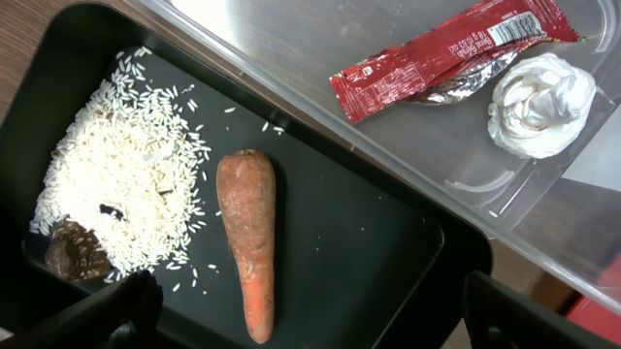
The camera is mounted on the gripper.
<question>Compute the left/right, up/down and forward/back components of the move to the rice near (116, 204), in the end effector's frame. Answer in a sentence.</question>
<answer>The hand-frame displacement from the fingertips to the rice near (116, 204) is 0.126 m to the left, 0.034 m down and 0.103 m forward.</answer>
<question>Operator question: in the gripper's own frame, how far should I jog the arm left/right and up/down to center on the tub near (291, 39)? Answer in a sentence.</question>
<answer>To line the gripper up with the tub near (291, 39) in its own frame, it should move 0.012 m to the left and 0.063 m up.</answer>
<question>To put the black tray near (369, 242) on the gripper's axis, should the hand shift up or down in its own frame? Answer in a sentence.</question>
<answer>For pointing at the black tray near (369, 242), the required vertical shift in the gripper's frame is down.</answer>
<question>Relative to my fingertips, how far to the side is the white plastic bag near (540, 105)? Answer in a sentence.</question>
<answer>Centering the tool tip on the white plastic bag near (540, 105) calls for a sideways translation of 0.118 m to the right.</answer>
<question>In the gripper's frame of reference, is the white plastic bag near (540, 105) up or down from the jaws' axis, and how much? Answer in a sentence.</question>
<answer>In the tool frame, the vertical correction needed to align with the white plastic bag near (540, 105) is 0.034 m up.</answer>
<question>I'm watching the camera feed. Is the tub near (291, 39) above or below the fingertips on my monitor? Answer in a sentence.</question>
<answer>In the shot, the tub near (291, 39) is above the fingertips.</answer>
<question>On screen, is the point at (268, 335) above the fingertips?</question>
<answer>No.</answer>
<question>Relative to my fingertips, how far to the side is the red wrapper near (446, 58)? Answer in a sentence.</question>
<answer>Centering the tool tip on the red wrapper near (446, 58) calls for a sideways translation of 0.076 m to the right.</answer>
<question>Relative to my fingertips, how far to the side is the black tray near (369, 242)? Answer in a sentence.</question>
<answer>Centering the tool tip on the black tray near (369, 242) calls for a sideways translation of 0.040 m to the right.</answer>
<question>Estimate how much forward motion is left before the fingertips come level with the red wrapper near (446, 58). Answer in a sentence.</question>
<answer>Counting only the direction the gripper points, the red wrapper near (446, 58) is ahead of the jaw tips by 0.114 m.</answer>
